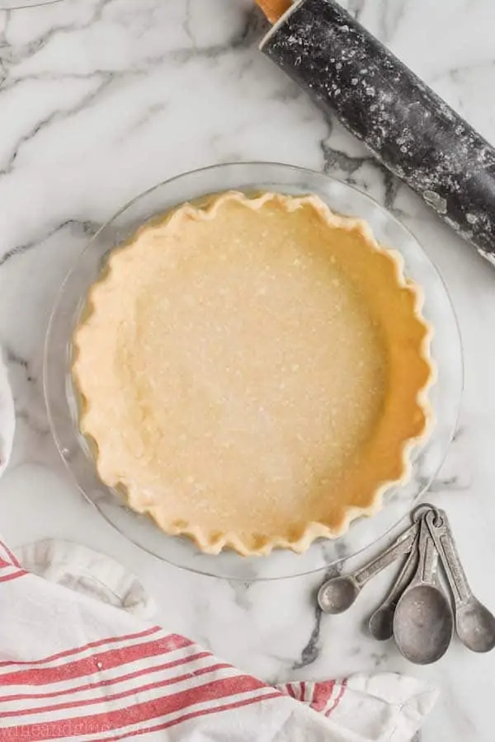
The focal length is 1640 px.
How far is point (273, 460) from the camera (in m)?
1.053
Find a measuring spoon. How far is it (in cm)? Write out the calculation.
Location: (423, 608)
Opposite edges: (421, 663), (426, 513)
Span in the image = √((426 − 421)² + (663 − 513)²) = 150 px
Actual span ≈ 9.9 cm
Distance from the camera = focal length × actual span ÷ span in the image = 1640 × 9.9 ÷ 150 = 108.2 cm
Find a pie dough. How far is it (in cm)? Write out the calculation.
Location: (254, 372)
Opposite edges: (239, 552), (269, 194)
Span in the image = √((269 − 239)² + (552 − 194)²) = 359 px
Actual span ≈ 23.0 cm
Distance from the camera = focal length × actual span ÷ span in the image = 1640 × 23.0 ÷ 359 = 105.1 cm
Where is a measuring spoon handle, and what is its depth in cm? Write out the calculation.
Location: (449, 556)
Opposite edges: (433, 510), (464, 603)
Span in the image = √((464 − 433)² + (603 − 510)²) = 98 px
Actual span ≈ 6.4 cm
Distance from the camera = focal length × actual span ÷ span in the image = 1640 × 6.4 ÷ 98 = 107.1 cm
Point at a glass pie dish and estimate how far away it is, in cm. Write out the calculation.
Location: (67, 393)
Opposite edges: (47, 360), (459, 377)
Span in the image = √((459 − 47)² + (377 − 360)²) = 412 px
Actual span ≈ 26.6 cm
Distance from the camera = focal length × actual span ÷ span in the image = 1640 × 26.6 ÷ 412 = 105.9 cm
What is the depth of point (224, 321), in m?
1.049
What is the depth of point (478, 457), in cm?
107.8
